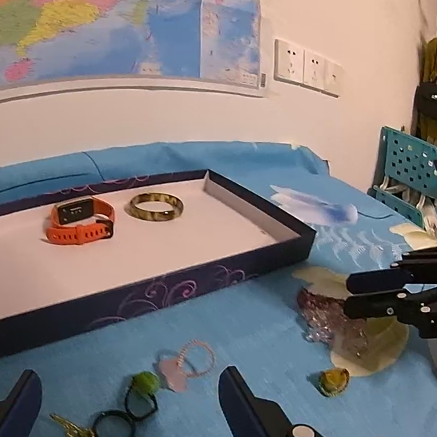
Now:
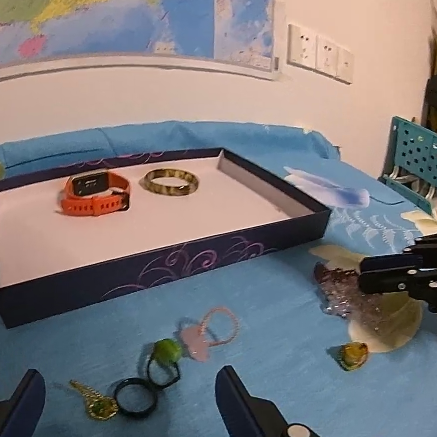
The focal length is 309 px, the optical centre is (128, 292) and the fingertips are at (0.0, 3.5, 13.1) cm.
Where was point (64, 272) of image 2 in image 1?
[45, 308]
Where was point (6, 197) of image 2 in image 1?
out of view
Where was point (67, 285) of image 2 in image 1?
[49, 318]
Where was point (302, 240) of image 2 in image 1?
[286, 263]
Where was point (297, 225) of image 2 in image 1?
[281, 249]
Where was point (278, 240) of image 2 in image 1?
[261, 265]
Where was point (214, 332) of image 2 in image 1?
[192, 364]
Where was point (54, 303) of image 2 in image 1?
[37, 335]
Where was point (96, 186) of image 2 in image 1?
[82, 213]
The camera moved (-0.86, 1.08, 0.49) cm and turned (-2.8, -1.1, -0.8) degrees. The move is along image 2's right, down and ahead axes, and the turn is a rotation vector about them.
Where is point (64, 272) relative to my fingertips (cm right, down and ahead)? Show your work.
In image 1: (45, 308)
Lens distortion: small
Without the rotation = (45, 308) rotated by (2.8, 1.1, 0.8) degrees = (51, 292)
Parallax in y = 292 - 272 = 20 px
Pixels from centre = 292 - 292 = 0 px
Depth = (focal length × move down - pixels from centre × move ahead) / parallax = (309 × 1.08 - 0 × 0.49) / 20 = (333.72 - 0) / 20 = 333.72 / 20 = 16.7 cm
Right of the camera = (x - centre x) × depth / focal length = (64 - 128) × 16.7 / 309 = -3.5 cm
Down from the camera = (y - centre y) × depth / focal length = (272 - 292) × 16.7 / 309 = -1.1 cm
Offset = (right, down, depth) - fingertips = (-3.5, -1.1, 16.7) - (0.0, 3.5, 13.1) = (-3.5, -4.6, 3.6) cm
Between the fingers? no
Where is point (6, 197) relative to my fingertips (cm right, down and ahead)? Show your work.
In image 1: out of view, so can't triangulate
Depth ≈ 29.9 cm
Right of the camera ≈ -13.0 cm
Down from the camera ≈ -10.1 cm
Offset = (right, down, depth) - fingertips = (-13.0, -10.1, 29.9) - (0.0, 3.5, 13.1) = (-13.0, -13.6, 16.8) cm
Between the fingers? no
